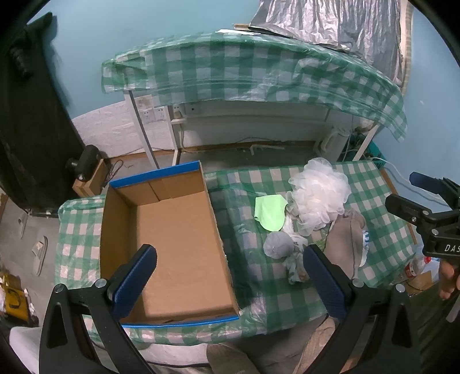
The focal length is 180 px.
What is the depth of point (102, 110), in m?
0.72
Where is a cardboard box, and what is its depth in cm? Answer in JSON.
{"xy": [163, 209], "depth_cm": 42.4}
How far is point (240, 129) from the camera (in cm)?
97.4
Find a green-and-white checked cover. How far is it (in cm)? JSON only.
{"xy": [272, 304], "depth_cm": 28.8}
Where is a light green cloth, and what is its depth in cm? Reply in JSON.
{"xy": [269, 212], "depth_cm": 39.9}
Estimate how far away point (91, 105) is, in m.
0.67
